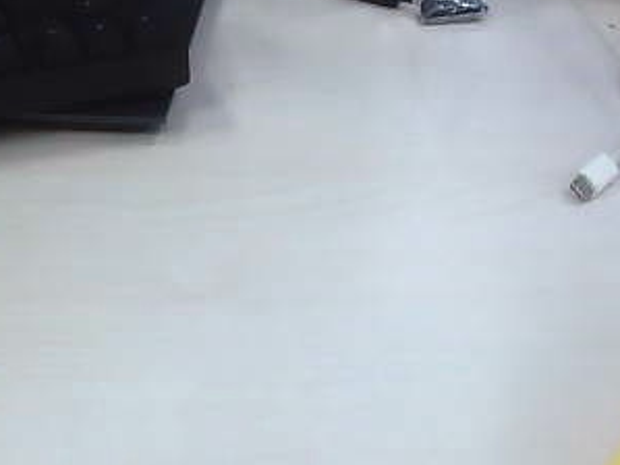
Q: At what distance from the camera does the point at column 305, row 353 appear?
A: about 306 mm
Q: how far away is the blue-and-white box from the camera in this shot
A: I'd need a view that shows the blue-and-white box, and this one doesn't.
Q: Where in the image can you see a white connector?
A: column 598, row 175
